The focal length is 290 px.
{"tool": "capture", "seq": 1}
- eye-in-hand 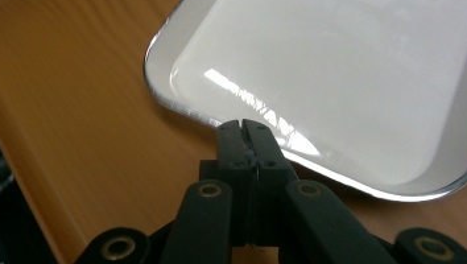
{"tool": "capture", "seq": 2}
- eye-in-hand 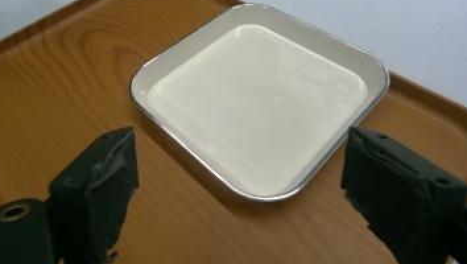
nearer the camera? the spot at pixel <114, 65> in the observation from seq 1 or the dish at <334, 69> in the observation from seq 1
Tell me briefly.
That would be the dish at <334, 69> in the observation from seq 1.
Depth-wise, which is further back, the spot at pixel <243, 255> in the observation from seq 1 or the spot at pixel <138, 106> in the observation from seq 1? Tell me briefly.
The more distant is the spot at pixel <138, 106> in the observation from seq 1.
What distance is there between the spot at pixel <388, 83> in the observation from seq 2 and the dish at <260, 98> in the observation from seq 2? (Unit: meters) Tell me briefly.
It's about 0.089 meters.
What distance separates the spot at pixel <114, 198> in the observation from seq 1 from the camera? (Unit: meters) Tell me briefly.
Somewhere near 0.145 meters.
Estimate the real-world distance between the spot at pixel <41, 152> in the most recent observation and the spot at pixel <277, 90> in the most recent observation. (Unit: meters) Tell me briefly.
approx 0.187 meters
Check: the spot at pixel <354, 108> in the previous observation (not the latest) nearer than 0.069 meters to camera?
No
